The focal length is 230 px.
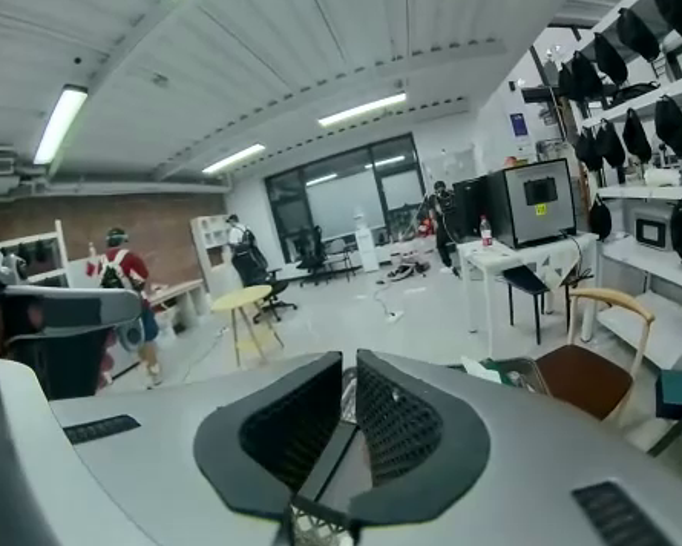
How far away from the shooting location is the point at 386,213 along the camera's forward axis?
442.7 centimetres

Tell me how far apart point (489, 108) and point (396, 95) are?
7.874 feet

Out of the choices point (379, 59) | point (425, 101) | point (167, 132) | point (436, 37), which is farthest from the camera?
point (425, 101)

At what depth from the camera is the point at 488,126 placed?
10.657ft

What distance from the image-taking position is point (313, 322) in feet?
9.16

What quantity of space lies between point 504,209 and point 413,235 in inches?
128.61

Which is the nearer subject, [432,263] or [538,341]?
[538,341]

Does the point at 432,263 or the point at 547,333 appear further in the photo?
the point at 432,263

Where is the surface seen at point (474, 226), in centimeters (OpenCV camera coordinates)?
(101.8, -33.6, 159.6)

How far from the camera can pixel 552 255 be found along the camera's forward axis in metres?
1.00

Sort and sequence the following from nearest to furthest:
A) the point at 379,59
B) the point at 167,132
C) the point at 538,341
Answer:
the point at 538,341 → the point at 379,59 → the point at 167,132

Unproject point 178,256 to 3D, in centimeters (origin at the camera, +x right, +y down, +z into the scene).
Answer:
(-298.7, -22.5, 376.2)

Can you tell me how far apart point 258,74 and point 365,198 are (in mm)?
3035

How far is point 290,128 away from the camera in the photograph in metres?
3.30

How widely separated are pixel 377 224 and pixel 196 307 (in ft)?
12.18

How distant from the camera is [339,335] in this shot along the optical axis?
237.6 cm

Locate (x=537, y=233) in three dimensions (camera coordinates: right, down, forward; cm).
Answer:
(110.5, -18.8, 106.1)

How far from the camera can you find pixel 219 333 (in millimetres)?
2998

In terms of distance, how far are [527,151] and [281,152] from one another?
488.2cm

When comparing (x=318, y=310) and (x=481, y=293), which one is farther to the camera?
(x=318, y=310)

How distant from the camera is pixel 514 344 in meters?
1.43

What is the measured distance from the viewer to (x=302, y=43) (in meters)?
1.49

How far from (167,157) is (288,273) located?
3.25 metres
